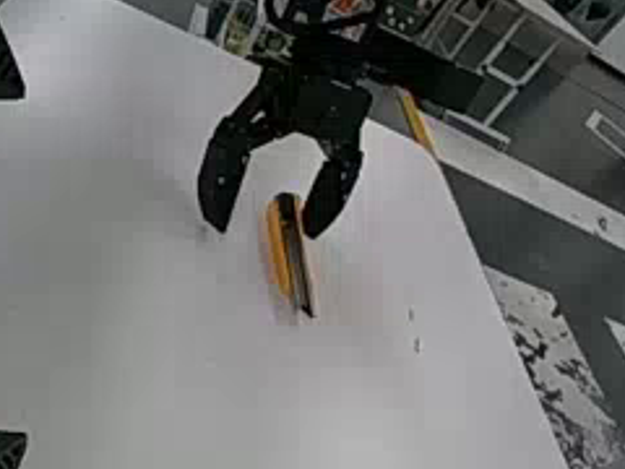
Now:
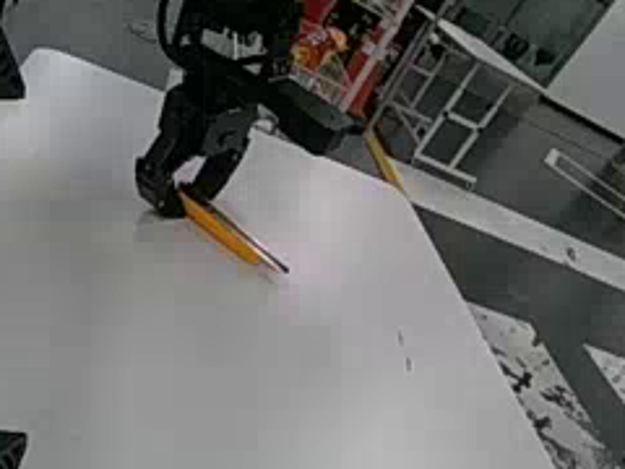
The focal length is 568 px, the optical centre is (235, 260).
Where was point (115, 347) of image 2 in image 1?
[87, 313]
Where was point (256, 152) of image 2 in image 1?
hidden
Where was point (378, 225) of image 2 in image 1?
[400, 186]
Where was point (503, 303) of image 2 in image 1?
[526, 271]
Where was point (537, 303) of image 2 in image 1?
[561, 273]
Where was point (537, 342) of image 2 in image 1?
[557, 313]
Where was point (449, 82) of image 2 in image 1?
[491, 33]
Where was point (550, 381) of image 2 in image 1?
[566, 354]
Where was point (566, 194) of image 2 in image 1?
[604, 160]
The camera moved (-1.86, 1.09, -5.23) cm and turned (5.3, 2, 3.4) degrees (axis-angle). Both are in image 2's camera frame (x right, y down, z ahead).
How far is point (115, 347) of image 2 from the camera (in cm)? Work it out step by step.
Same point in image 1: (87, 313)
Lens distortion: small
Without the rotation = (87, 313) rotated by (-5.3, -2, -3.4) degrees = (68, 377)
Shift in x = 68 − 115 = -47 px
Pixels from centre = 68 − 235 = -167 px
Depth = (focal length × move right − pixels from centre × move ahead) ÷ shift = (568 × (-1.86) − (-167) × (-5.23)) ÷ (-47) = (-1056.48 − 873.41) ÷ (-47) = -1929.89 ÷ (-47) = 41.1 cm
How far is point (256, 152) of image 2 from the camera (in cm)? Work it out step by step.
Same point in image 1: hidden, so can't triangulate
Depth ≈ 78.9 cm
